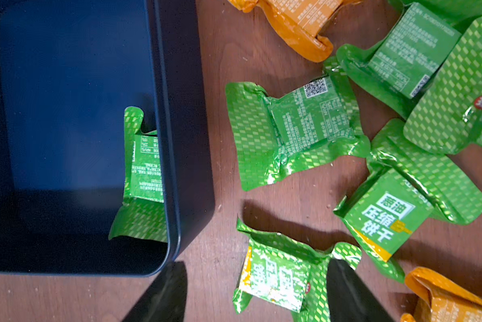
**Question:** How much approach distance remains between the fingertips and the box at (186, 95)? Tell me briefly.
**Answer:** Roughly 9.5cm ahead of the tips.

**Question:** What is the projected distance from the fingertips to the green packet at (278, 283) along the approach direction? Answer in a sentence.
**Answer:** That'd be 4.8cm.

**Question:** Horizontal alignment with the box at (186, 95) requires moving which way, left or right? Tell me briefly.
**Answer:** From what I can see, left.

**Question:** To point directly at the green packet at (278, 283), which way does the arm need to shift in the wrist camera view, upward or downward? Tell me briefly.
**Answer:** Down in the wrist-cam view.

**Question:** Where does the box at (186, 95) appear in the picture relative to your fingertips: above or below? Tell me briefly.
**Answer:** The box at (186, 95) appears above the fingertips in the picture.

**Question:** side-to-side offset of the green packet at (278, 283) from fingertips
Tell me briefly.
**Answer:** Roughly 0.9cm to the right for the green packet at (278, 283).

